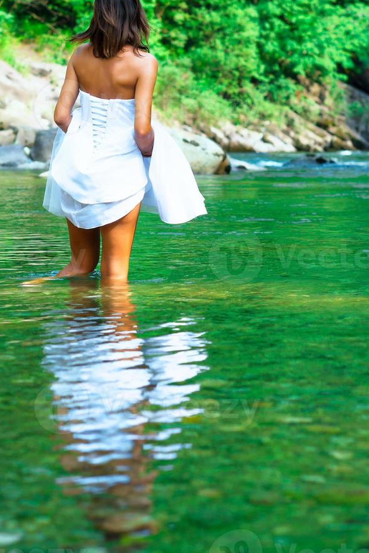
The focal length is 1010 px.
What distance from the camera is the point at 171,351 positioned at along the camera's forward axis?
4058mm

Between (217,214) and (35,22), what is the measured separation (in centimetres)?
2849

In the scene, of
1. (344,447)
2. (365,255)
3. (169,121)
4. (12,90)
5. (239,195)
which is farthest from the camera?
(169,121)

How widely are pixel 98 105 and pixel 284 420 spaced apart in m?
3.31

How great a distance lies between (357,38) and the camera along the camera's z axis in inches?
1686

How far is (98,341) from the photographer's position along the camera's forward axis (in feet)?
13.9

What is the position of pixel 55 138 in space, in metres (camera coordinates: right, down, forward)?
(-0.81, -0.88, 6.37)

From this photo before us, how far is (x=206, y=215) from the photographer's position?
10971 millimetres

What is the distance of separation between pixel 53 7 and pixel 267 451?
3678 cm

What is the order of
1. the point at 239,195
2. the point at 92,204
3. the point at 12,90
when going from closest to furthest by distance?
1. the point at 92,204
2. the point at 239,195
3. the point at 12,90

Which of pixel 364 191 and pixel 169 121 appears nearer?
pixel 364 191

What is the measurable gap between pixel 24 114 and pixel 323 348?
2422cm

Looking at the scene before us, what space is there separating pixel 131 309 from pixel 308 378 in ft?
5.47

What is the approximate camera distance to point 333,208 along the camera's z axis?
11.7 m

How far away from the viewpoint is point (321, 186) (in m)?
16.3

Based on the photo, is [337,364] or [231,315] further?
[231,315]

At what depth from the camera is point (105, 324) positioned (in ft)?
15.3

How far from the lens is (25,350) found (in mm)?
4059

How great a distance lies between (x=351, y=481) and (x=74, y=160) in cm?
377

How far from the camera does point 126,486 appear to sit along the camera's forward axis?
2.49m

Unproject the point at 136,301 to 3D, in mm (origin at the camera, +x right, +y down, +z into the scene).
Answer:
(-253, 134, 5340)

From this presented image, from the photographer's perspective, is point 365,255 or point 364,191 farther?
point 364,191

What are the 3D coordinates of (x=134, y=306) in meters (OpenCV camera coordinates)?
(-0.25, 0.16, 5.18)
